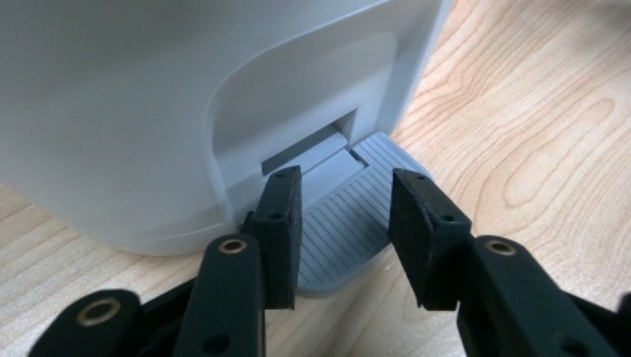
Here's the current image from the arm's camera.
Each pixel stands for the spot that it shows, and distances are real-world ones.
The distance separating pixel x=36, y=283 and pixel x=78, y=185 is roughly 66 mm.
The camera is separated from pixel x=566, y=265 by 119 mm.
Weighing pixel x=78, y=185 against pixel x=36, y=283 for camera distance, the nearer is pixel x=78, y=185.
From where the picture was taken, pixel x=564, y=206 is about 134 mm away.
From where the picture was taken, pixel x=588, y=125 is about 162 mm away.
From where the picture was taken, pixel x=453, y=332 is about 105 mm away.
